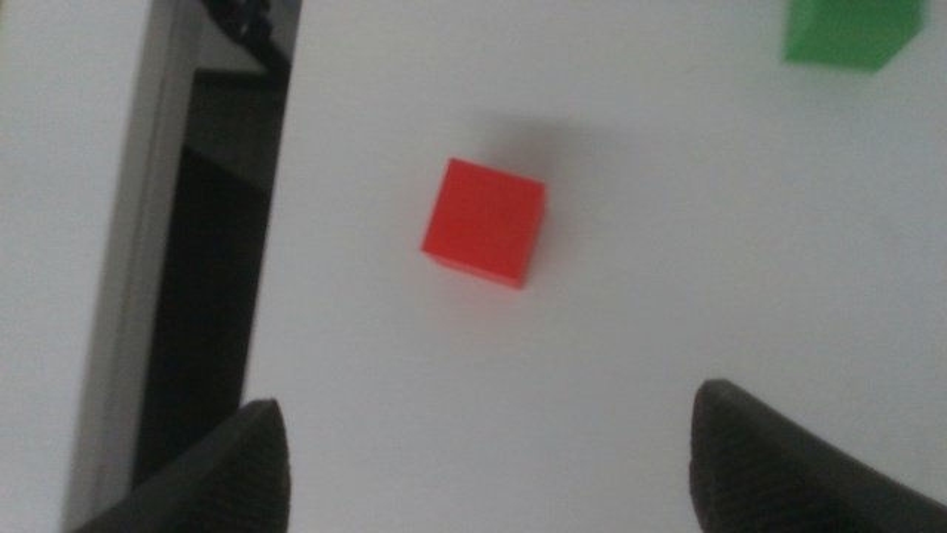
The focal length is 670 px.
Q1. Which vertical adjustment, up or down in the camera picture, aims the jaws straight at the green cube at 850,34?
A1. Go up to aim at the green cube at 850,34.

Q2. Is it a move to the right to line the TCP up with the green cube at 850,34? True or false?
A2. True

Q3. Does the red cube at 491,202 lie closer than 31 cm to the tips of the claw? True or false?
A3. True

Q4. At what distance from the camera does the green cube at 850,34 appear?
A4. 33.3 cm from the camera.

